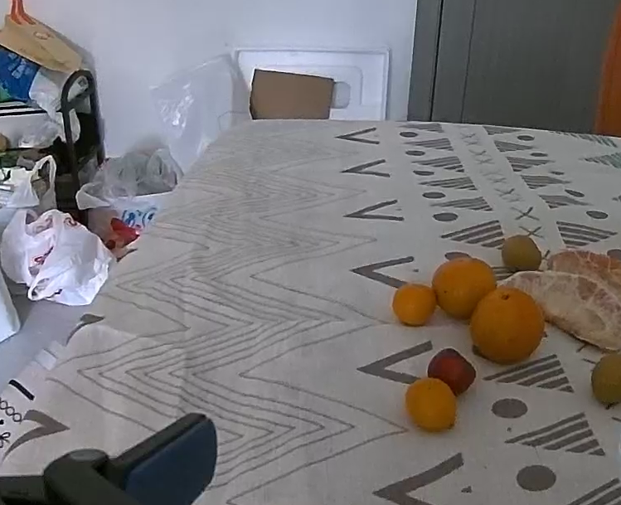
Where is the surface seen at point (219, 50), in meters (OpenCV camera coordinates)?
(-0.290, -0.606, 1.788)

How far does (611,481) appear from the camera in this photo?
24.4 cm

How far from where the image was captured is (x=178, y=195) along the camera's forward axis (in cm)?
50.1

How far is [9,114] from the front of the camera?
1.73 meters

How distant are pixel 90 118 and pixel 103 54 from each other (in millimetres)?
203

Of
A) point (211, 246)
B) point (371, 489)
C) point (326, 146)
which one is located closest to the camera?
point (371, 489)

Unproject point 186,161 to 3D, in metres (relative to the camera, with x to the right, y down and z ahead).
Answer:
(-0.360, -0.259, 1.735)

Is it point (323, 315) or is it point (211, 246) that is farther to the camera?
point (211, 246)

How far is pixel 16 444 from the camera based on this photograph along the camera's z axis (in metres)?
0.27

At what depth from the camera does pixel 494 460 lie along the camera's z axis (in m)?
0.26

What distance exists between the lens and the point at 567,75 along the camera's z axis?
1.72 meters

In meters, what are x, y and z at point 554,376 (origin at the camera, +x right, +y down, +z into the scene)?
(0.130, 0.067, 0.309)

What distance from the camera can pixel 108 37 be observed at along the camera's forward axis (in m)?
1.78

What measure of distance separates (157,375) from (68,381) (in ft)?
0.17

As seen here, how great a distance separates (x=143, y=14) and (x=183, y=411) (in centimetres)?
171.9

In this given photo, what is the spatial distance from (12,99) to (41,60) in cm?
15.3

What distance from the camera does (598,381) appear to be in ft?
0.94

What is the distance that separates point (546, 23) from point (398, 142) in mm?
1345

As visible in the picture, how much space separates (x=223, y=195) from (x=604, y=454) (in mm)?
348

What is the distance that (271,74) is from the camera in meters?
1.78

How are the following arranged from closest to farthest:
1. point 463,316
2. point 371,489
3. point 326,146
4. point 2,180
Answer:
point 371,489 → point 463,316 → point 326,146 → point 2,180

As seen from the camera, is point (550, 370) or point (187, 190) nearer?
point (550, 370)
